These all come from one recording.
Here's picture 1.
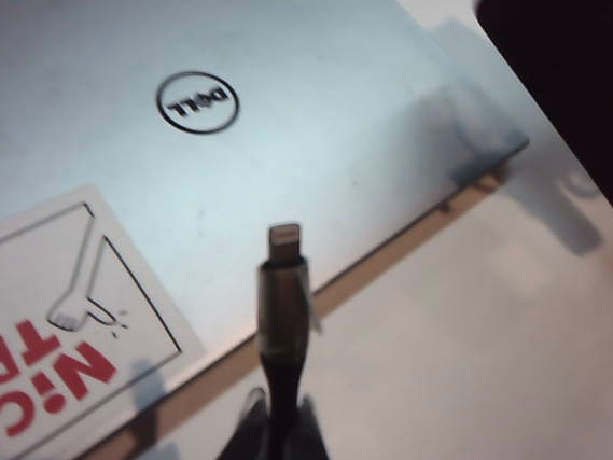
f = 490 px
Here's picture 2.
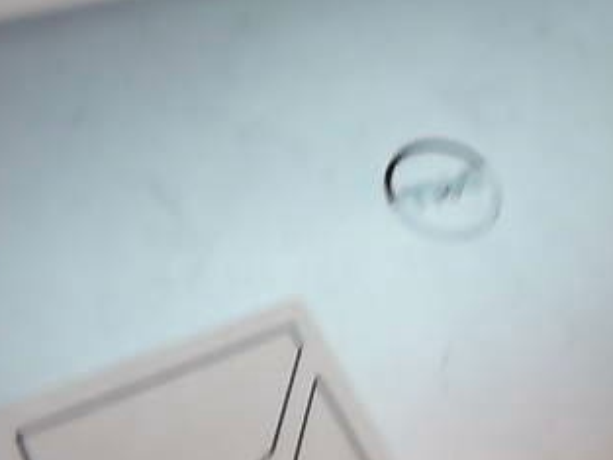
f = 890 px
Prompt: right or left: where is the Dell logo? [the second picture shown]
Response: right

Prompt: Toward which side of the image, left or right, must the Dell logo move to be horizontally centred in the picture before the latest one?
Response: right

